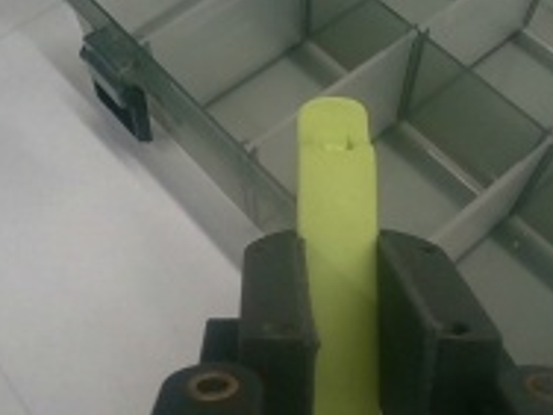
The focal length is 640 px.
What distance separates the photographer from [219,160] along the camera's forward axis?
0.185 metres

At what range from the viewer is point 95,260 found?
0.198 m

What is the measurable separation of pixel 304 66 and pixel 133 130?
0.214 feet

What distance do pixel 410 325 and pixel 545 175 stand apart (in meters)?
0.115

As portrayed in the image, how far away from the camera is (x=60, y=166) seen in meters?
0.216

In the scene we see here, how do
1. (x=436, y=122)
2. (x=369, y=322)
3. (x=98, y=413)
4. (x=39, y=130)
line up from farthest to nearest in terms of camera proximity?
(x=39, y=130) → (x=436, y=122) → (x=98, y=413) → (x=369, y=322)

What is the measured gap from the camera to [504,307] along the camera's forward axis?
185mm

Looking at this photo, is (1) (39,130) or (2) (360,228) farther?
(1) (39,130)

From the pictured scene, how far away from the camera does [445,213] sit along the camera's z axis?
0.664ft

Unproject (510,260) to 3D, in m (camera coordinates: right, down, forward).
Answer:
(0.070, 0.016, 0.192)

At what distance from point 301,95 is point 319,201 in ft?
0.435

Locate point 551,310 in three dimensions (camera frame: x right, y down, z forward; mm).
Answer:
(80, 30, 184)

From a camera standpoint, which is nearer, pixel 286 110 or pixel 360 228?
pixel 360 228

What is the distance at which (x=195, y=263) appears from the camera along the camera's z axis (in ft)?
0.646

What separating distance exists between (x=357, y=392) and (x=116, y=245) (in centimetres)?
12.9

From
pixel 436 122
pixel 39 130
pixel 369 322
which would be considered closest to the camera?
pixel 369 322

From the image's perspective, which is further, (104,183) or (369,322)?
(104,183)

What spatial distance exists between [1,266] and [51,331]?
2.9cm

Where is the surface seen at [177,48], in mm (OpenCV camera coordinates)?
(-29, -47, 196)

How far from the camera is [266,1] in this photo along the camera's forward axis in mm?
209

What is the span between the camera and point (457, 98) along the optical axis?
187 mm

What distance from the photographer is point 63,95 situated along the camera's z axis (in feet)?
0.758

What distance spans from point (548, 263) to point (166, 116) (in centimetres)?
12.4
